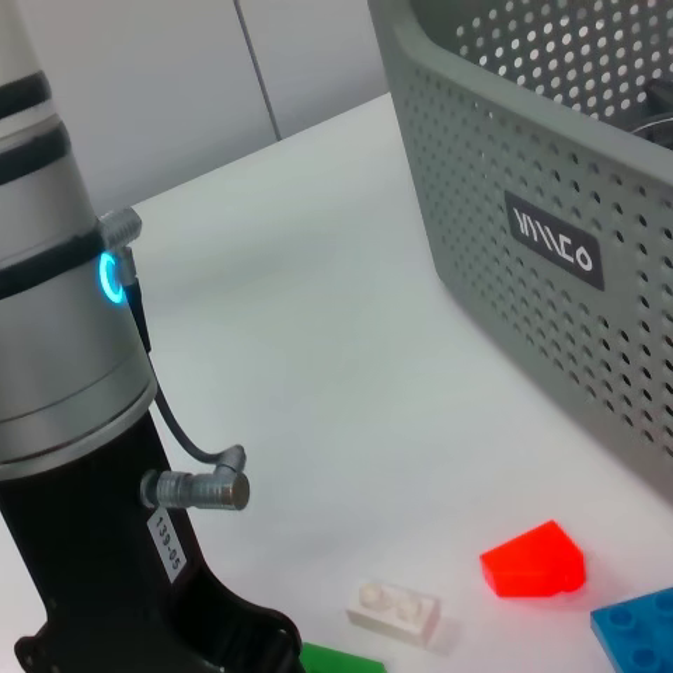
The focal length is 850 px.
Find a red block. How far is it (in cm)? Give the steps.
Position in the image: (533, 560)
Edges: (493, 589), (579, 547)
Span in pixels = sqrt((579 - 493)^2 + (589 - 547)^2) = 96 px
Actual span: about 3.4 cm
Distance = focal length * actual span / span in pixels = 850 * 3.4 / 96 = 30.1 cm
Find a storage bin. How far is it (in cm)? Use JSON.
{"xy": [560, 239], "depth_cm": 29.4}
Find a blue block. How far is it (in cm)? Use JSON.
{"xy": [638, 633], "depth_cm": 28.0}
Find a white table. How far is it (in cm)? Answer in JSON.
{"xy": [307, 323], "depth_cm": 48.4}
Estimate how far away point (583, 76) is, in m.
0.461
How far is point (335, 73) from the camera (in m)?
0.699
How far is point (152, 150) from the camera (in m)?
0.697
